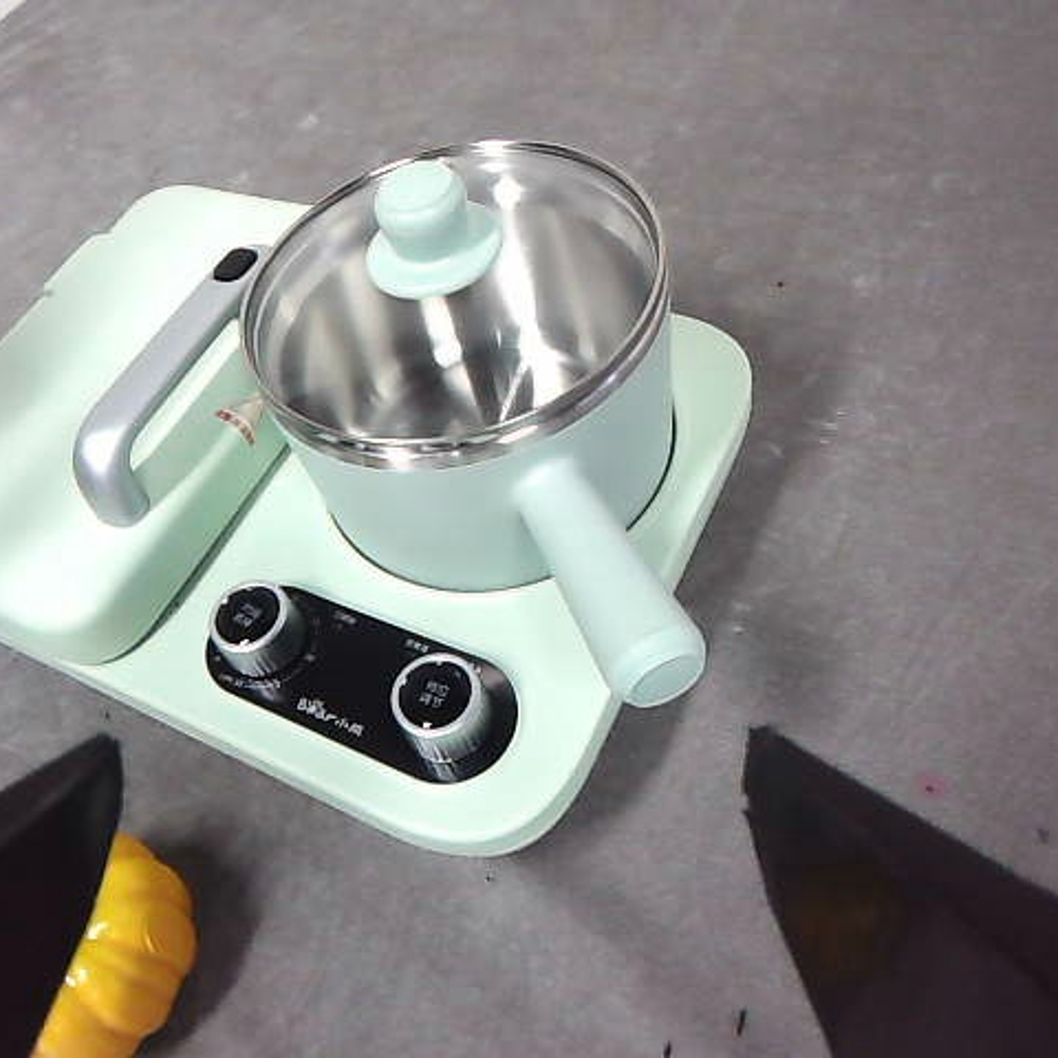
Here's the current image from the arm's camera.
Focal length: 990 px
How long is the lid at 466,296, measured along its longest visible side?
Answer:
approx. 15.4 cm
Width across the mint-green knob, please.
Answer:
approx. 4.3 cm
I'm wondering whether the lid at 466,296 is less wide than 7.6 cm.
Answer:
no
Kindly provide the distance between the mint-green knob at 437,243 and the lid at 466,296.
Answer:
approx. 2.3 cm
